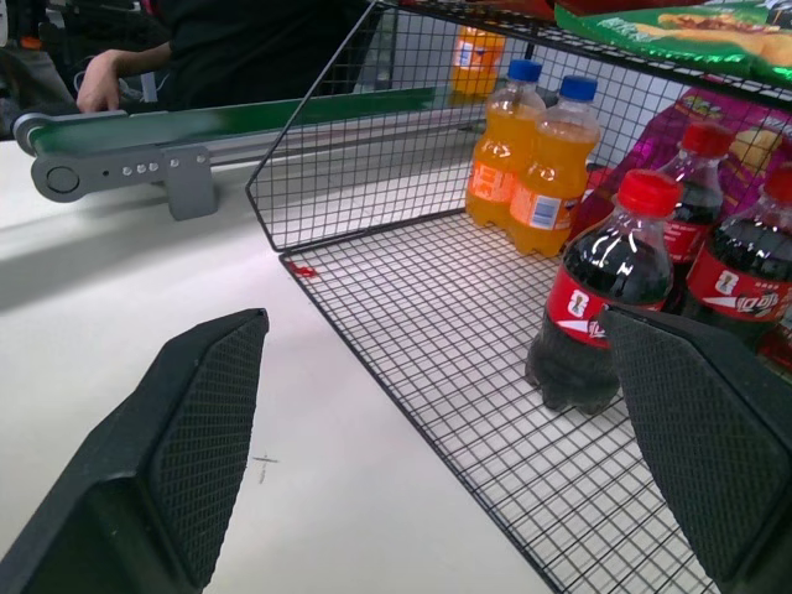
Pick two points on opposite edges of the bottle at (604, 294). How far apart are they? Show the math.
Physical size ≈ 15.3 cm
Edge pixels: (547, 405), (666, 177)
Size in pixels = √((666 - 547)² + (405 - 177)²) = 257 px
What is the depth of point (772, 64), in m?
0.181
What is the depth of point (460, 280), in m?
0.429
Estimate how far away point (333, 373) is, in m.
0.326
